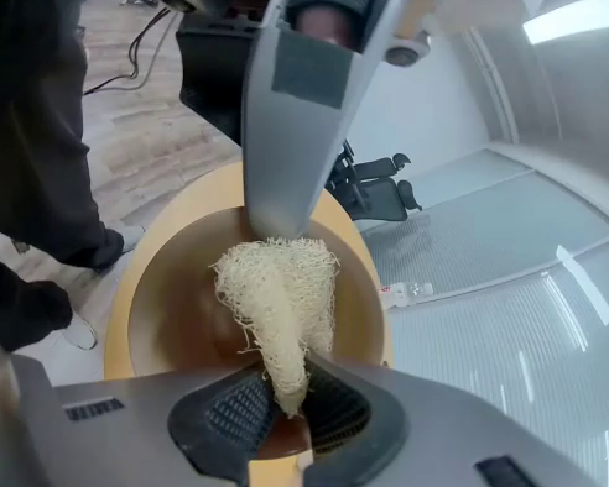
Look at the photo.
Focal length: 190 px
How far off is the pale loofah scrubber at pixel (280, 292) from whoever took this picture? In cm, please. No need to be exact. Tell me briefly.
It's roughly 9 cm from the lens.
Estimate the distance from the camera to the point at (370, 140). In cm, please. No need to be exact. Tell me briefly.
Maybe 254 cm.
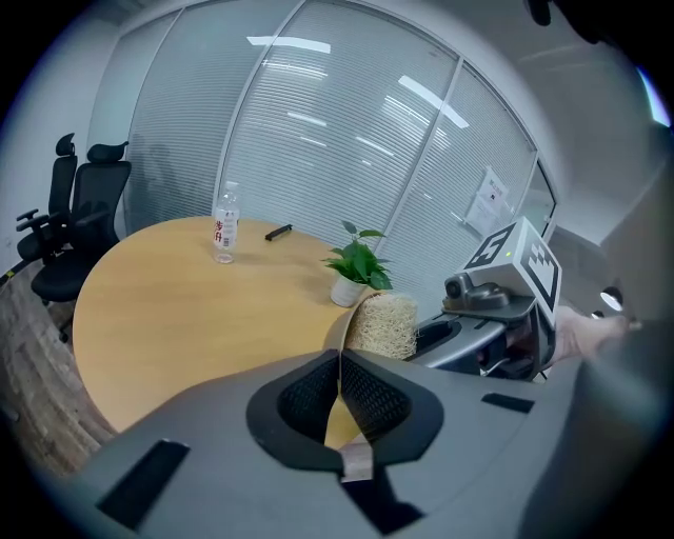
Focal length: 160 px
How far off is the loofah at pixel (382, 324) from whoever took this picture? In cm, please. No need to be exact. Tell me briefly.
It's roughly 11 cm from the lens.
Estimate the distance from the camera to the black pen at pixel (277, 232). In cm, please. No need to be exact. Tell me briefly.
Maybe 71 cm.
